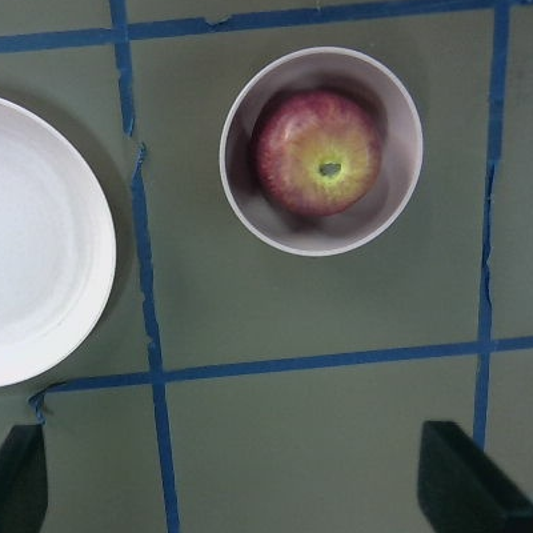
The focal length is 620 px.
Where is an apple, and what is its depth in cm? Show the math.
Pixel: (315, 141)
Endpoints: (251, 153), (380, 153)
Span in pixels = 380 - 251 = 129 px
True span ~ 7.4 cm
Distance from the camera = focal length * true span / span in pixels = 620 * 7.4 / 129 = 35.6 cm
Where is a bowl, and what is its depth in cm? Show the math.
Pixel: (344, 69)
Endpoints: (321, 47), (321, 255)
Span in pixels = 255 - 47 = 208 px
True span ~ 12.2 cm
Distance from the camera = focal length * true span / span in pixels = 620 * 12.2 / 208 = 36.4 cm
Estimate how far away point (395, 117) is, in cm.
37.8
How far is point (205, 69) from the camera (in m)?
0.402
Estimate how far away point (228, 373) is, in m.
0.459
